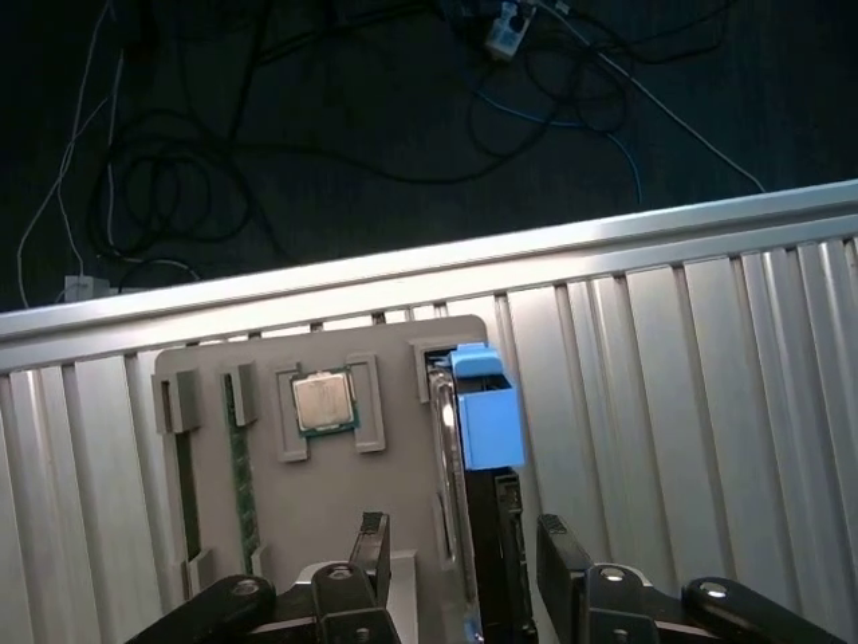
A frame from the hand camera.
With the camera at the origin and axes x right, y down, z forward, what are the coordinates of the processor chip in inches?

(-2.5, 1.6, 12.5)

